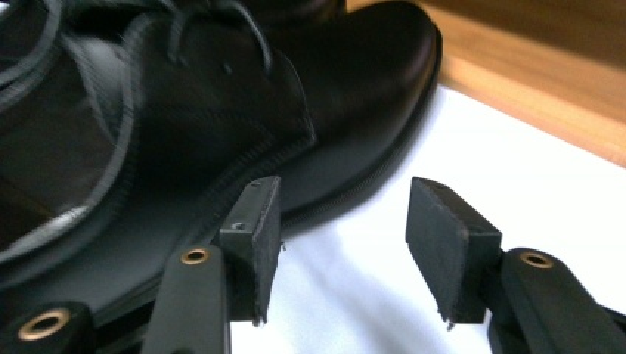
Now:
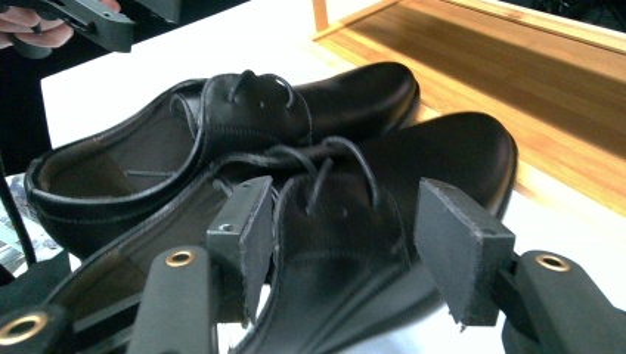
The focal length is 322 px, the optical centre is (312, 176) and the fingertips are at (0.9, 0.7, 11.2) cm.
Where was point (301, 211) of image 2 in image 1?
[164, 57]
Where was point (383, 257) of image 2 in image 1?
[283, 127]
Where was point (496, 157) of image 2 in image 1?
[419, 49]
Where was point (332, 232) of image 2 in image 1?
[212, 88]
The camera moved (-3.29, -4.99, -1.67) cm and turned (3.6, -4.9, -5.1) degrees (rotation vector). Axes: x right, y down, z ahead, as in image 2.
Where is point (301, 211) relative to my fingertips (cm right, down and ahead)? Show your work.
Same point in image 1: (164, 57)
Lens distortion: small
Corrected for the turn = (164, 57) rotated by (-3.6, 4.9, 5.1) degrees = (208, 72)
Shift in y = 72 - 211 = -139 px
Pixels from centre = 72 - 176 = -104 px
Depth = (focal length * move down - pixels from centre * move ahead) / shift = (322 * (-4.99) - (-104) * (-1.67)) / (-139) = (-1606.78 - 173.68) / (-139) = -1780.46 / (-139) = 12.8 cm
Right of the camera = (x - centre x) * depth / focal length = (301 - 312) * 12.8 / 322 = -0.4 cm
Down from the camera = (y - centre y) * depth / focal length = (211 - 176) * 12.8 / 322 = 1.4 cm
From the fingertips = (right, down, depth) - fingertips = (-0.4, 1.4, 12.8) - (0.9, 0.7, 11.2) = (-1.3, 0.7, 1.6) cm
Is that point where the fingertips would close? maybe
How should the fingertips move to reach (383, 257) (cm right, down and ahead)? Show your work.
Same point in image 1: (283, 127)
Lens distortion: small
Corrected for the turn = (283, 127) rotated by (-3.6, 4.9, 5.1) degrees = (314, 147)
Shift in y = 147 - 257 = -110 px
Pixels from centre = 147 - 176 = -29 px
Depth = (focal length * move down - pixels from centre * move ahead) / shift = (322 * (-4.99) - (-29) * (-1.67)) / (-110) = (-1606.78 - 48.43) / (-110) = -1655.21 / (-110) = 15.0 cm
Right of the camera = (x - centre x) * depth / focal length = (383 - 312) * 15.0 / 322 = 3.3 cm
Down from the camera = (y - centre y) * depth / focal length = (257 - 176) * 15.0 / 322 = 3.8 cm
From the fingertips = (right, down, depth) - fingertips = (3.3, 3.8, 15.0) - (0.9, 0.7, 11.2) = (2.4, 3.1, 3.8) cm
Is that point where the fingertips would close? no
